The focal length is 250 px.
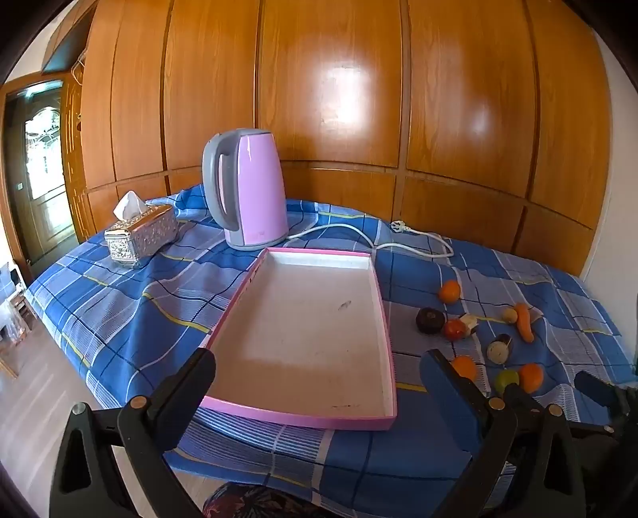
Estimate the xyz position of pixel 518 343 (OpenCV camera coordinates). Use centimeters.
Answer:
(30.7, 10.0, 26.8)

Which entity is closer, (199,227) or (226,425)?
(226,425)

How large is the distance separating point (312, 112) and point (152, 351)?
600mm

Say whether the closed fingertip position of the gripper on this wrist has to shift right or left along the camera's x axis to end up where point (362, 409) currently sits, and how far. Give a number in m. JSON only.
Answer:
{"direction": "right", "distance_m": 0.043}

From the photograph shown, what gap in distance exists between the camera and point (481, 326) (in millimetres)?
308

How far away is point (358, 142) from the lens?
528 mm

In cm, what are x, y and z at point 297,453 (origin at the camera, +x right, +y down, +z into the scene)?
(-1.6, 14.5, 16.4)

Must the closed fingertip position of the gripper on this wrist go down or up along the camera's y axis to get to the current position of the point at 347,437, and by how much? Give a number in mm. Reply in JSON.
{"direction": "down", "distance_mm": 101}

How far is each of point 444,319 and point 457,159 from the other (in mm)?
432

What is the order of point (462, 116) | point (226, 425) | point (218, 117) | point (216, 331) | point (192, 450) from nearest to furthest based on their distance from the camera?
point (192, 450) → point (226, 425) → point (216, 331) → point (462, 116) → point (218, 117)

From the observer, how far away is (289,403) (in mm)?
209

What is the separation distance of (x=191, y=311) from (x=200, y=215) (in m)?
0.455

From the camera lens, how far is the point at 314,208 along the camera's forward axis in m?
0.619

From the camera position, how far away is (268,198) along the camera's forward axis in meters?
0.450

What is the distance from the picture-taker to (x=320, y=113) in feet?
1.664

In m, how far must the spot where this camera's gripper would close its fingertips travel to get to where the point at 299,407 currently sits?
0.116

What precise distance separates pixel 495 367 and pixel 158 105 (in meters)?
1.090

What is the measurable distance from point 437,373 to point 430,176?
57.9cm

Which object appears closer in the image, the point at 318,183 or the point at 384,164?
the point at 384,164

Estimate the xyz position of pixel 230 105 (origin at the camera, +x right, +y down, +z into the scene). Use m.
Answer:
(-0.243, -0.484, 0.533)

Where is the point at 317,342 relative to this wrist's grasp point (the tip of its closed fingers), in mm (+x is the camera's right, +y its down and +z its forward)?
(1, 41, 149)

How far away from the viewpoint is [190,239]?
0.539 meters

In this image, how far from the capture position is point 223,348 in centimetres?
25.4

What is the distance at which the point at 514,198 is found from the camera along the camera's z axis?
474 mm

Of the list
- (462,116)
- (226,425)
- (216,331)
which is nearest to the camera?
(226,425)

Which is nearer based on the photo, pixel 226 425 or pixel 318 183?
pixel 226 425

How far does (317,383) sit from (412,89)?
62.5 cm
